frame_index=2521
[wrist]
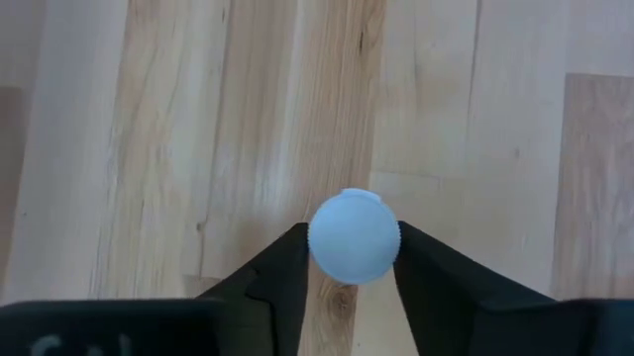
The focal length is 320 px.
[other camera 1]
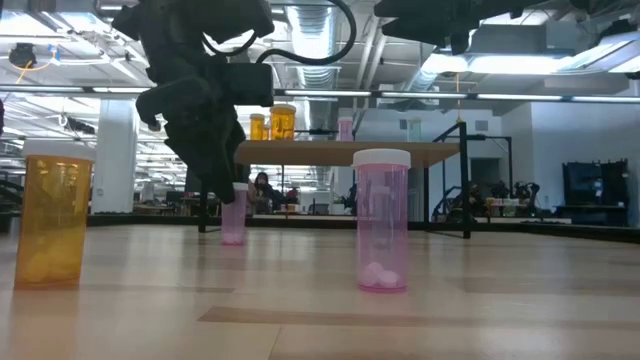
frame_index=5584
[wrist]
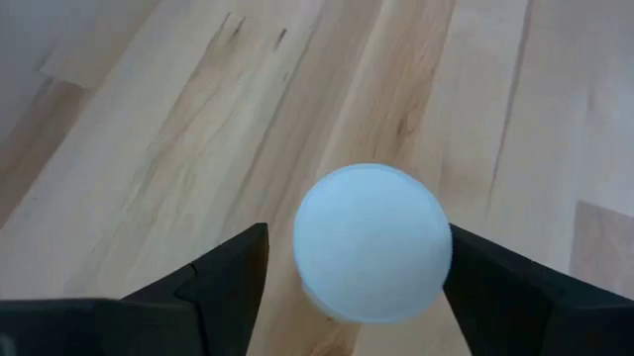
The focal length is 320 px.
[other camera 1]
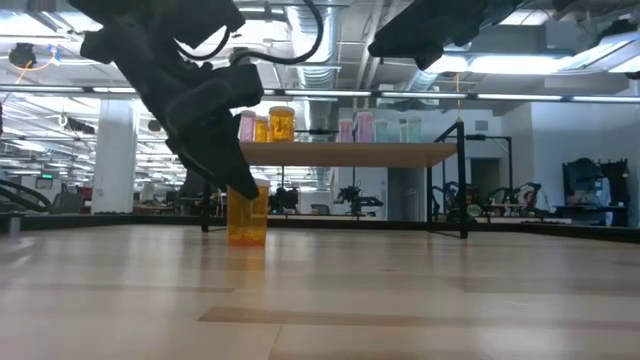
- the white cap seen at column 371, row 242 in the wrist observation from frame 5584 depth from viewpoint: 8.9 cm
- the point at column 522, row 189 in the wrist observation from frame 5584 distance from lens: 16.7 cm
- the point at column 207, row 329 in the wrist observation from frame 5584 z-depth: 6.3 cm
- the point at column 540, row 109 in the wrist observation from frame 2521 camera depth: 15.4 cm
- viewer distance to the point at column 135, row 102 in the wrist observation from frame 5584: 17.8 cm
